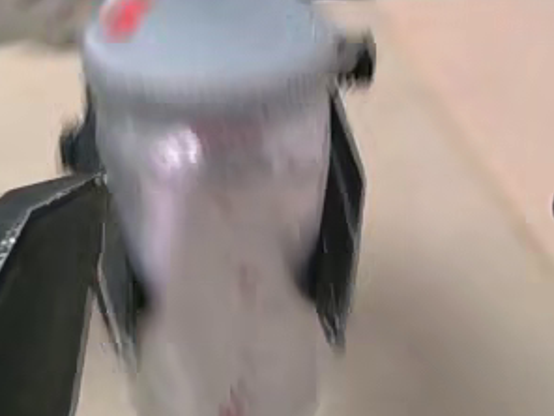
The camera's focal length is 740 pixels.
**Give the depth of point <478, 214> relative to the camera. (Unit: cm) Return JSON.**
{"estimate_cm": 41.4}

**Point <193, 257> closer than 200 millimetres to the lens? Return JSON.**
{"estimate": true}

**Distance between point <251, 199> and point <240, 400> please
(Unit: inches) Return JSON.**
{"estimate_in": 2.2}

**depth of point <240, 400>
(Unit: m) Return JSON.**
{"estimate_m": 0.178}

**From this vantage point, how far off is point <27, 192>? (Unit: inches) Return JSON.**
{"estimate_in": 3.3}

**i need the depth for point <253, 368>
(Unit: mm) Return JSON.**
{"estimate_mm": 174}

